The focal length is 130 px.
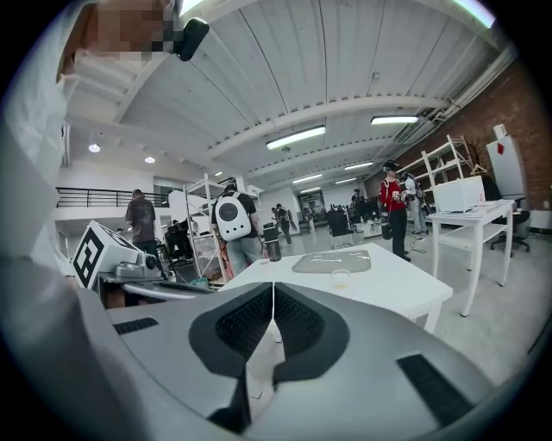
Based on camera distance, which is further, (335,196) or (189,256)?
(335,196)

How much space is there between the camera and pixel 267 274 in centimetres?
65.7

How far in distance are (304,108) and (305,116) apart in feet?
0.603

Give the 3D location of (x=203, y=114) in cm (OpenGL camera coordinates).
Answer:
(-117.2, 173.1, -163.9)

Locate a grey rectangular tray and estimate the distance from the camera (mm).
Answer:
(333, 262), 608 mm

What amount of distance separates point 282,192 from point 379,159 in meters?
4.293

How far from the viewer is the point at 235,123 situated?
6.839ft

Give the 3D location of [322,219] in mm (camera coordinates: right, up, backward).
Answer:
(2023, 8, -5477)

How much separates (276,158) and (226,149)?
1.839 metres

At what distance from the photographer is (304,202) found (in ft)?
18.581

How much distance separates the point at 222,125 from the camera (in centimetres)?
204.5

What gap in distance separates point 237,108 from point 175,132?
1.226 metres

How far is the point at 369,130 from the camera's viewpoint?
273.7 cm

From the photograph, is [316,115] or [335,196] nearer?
[316,115]

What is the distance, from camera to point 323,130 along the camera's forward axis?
84.88 inches

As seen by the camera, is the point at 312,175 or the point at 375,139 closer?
the point at 375,139

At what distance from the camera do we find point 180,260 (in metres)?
3.390

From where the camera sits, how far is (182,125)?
66.73 inches
